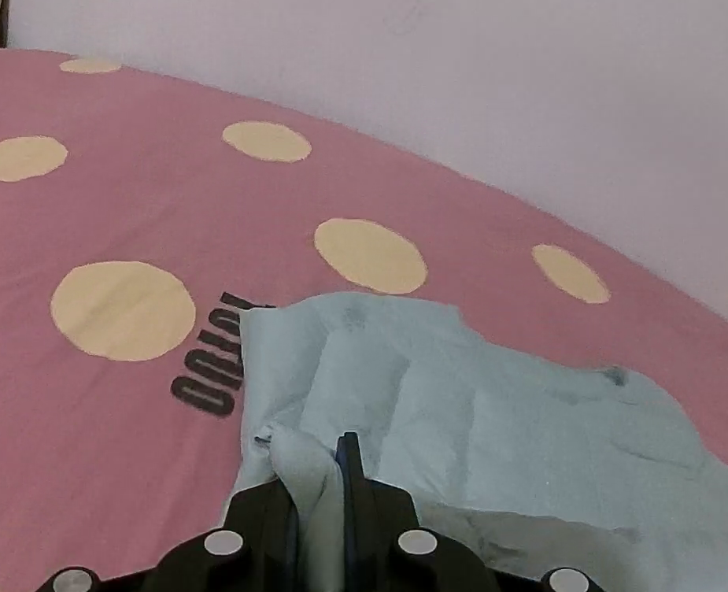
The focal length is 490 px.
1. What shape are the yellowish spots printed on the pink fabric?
Round dots
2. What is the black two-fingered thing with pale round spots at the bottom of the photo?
It is a gripper.
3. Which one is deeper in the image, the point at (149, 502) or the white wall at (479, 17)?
The white wall at (479, 17).
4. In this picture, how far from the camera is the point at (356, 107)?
66.9 cm.
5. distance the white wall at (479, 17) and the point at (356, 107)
22.1 cm.
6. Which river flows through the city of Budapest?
The Danube
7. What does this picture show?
A black gripper is pinching a pale blue piece of fabric that lies on a pink sheet with yellowish dots, with a plain pale wall behind.
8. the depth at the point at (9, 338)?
25.7 cm.
